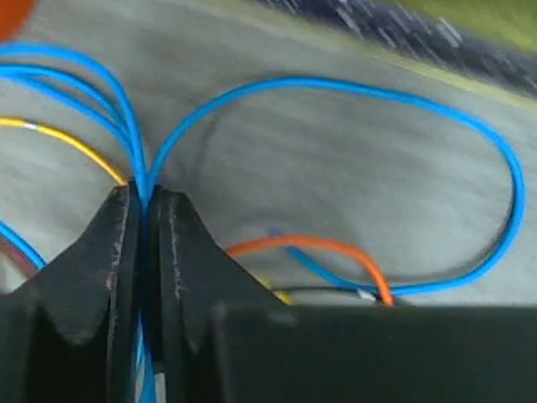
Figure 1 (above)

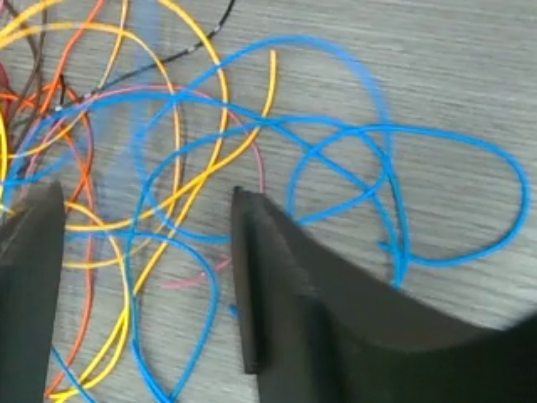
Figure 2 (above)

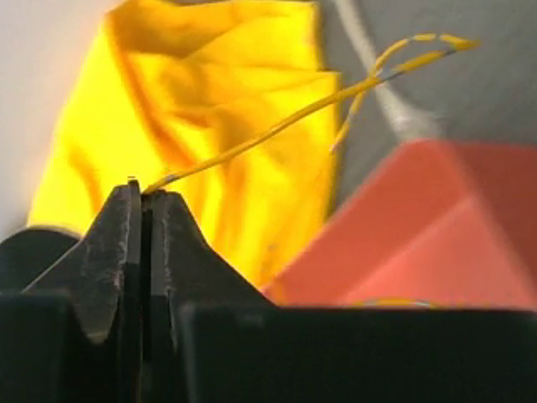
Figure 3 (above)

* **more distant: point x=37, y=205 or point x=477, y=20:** point x=37, y=205
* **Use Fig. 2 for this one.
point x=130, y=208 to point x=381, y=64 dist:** 0.118 m
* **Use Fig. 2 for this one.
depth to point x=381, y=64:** 0.262 m
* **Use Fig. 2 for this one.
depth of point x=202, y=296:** 0.271 m
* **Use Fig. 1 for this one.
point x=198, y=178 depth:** 0.153 m
